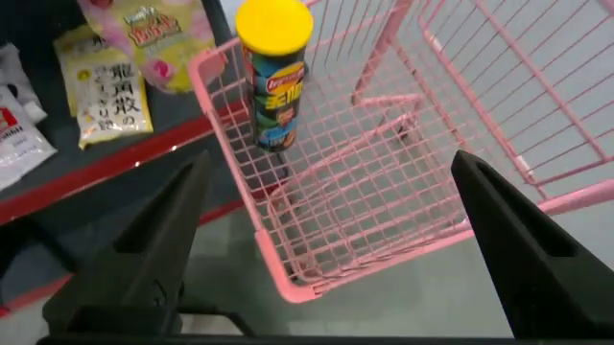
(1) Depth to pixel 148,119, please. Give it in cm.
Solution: about 58.0 centimeters
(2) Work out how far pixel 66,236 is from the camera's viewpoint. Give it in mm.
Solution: about 936 millimeters
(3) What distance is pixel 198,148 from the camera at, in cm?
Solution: about 97.3 centimeters
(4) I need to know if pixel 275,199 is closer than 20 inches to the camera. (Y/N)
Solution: N
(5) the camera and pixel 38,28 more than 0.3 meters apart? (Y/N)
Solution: Y
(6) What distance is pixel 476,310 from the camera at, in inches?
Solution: about 37.9 inches
